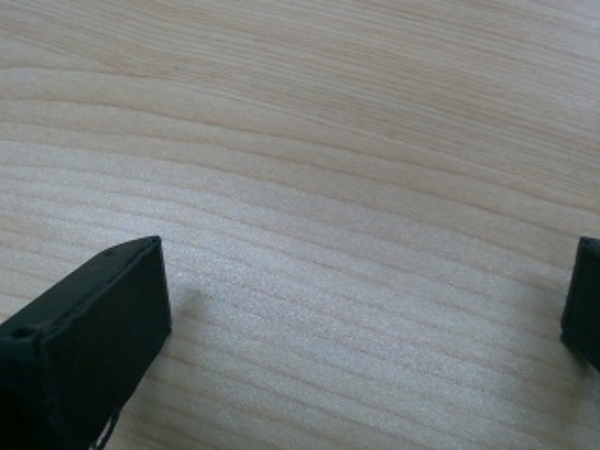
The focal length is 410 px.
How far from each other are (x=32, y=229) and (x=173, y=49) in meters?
0.073

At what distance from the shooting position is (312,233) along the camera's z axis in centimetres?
10.7

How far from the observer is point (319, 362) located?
9.2 centimetres

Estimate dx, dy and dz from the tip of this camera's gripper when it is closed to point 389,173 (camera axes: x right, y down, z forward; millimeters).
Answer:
(8, -21, 2)

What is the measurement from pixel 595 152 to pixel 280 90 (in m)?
0.096

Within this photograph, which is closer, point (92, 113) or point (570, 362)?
point (570, 362)

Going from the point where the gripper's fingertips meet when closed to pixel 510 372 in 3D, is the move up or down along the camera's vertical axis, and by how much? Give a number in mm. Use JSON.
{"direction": "down", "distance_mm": 27}

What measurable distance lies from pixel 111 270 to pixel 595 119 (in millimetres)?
136

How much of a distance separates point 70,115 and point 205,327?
0.082 m

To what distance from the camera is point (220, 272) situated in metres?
0.104

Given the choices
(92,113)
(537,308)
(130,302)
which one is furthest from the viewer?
(92,113)

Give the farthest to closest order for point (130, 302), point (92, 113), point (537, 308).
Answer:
1. point (92, 113)
2. point (537, 308)
3. point (130, 302)

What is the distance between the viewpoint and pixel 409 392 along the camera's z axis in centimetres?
8.8

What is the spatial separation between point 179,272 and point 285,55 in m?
0.080

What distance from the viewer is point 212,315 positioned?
0.099 meters

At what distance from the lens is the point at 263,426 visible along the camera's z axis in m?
0.088

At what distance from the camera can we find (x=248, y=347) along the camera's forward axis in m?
0.095

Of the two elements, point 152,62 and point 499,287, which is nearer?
point 499,287

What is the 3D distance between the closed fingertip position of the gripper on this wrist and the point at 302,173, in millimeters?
27

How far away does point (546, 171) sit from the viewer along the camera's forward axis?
0.362 ft

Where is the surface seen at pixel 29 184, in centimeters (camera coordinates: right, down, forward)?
(-7.6, -1.1, 12.0)

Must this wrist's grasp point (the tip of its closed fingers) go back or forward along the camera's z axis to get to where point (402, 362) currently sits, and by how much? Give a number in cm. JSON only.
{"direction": "back", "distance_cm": 2.0}

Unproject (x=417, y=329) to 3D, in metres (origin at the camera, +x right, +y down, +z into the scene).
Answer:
(0.028, 0.024, 0.094)

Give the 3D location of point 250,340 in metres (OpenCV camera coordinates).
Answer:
(-0.011, 0.027, 0.096)

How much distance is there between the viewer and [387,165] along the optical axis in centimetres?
11.5

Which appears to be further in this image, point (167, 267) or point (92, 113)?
point (92, 113)

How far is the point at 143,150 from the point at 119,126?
0.043 ft
